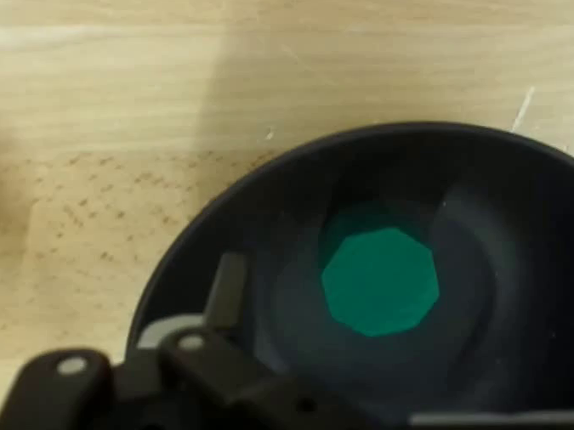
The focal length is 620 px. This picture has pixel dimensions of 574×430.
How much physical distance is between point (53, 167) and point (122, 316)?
6.3 centimetres

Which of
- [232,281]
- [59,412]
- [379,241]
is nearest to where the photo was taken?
[59,412]

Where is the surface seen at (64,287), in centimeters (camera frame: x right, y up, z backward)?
(-8.6, -2.8, -24.7)

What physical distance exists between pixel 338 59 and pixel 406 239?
2.64 inches

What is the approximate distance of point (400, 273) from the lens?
19.9cm

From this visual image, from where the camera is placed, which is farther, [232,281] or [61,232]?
[61,232]

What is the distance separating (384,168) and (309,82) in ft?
0.129

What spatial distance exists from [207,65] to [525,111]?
0.370 feet

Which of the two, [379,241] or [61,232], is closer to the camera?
[379,241]

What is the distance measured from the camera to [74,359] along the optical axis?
106 mm

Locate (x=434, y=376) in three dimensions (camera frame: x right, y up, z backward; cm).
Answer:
(6.0, -6.7, -25.0)

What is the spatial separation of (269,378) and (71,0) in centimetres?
16.5

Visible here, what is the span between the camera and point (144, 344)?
12.1 cm

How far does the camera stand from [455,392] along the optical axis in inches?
9.76

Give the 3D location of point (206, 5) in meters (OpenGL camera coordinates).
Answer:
(-0.026, 0.068, -0.211)

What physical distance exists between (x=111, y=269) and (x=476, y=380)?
151 mm

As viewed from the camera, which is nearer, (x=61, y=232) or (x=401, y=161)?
(x=401, y=161)

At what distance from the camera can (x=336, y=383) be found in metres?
0.251

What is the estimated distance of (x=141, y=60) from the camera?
21.8 centimetres

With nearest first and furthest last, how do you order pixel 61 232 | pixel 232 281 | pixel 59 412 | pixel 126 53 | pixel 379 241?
pixel 59 412, pixel 232 281, pixel 379 241, pixel 126 53, pixel 61 232

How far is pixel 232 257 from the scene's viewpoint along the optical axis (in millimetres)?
150

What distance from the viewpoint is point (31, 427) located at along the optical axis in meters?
0.091

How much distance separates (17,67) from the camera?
0.219m
